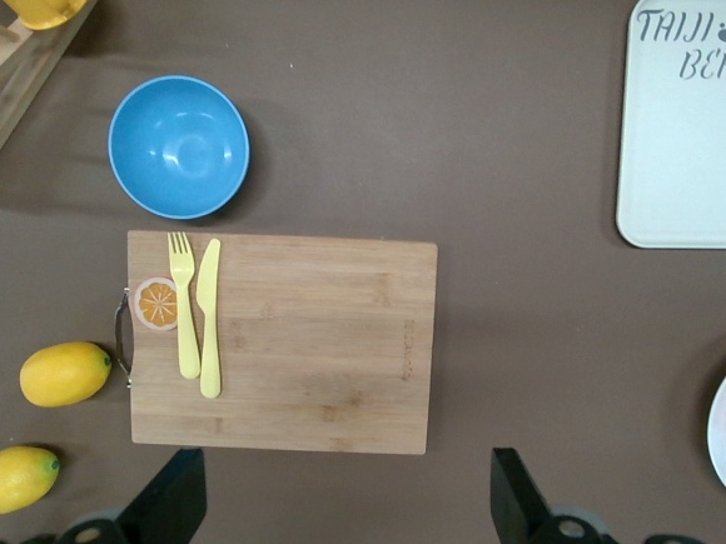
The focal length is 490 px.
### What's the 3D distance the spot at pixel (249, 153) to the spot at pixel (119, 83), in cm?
Approximately 15.1 centimetres.

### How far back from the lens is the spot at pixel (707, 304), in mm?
Approximately 529 millimetres.

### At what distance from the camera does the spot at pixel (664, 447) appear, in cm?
Approximately 54.7 centimetres.

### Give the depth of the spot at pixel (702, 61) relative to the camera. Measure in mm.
Approximately 500 millimetres.

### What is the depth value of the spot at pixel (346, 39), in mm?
Approximately 503 millimetres.

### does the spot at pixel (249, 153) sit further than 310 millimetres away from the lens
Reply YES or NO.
YES.

